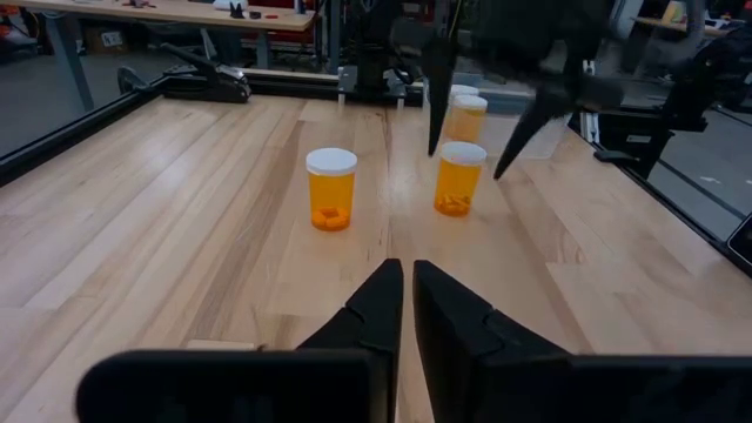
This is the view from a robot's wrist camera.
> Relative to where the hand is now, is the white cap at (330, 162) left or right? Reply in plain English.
The white cap at (330, 162) is positioned to the gripper's left.
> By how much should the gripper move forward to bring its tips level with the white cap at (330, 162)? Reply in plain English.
The forward distance from the fingertips along the approach axis to the white cap at (330, 162) is 239 millimetres.
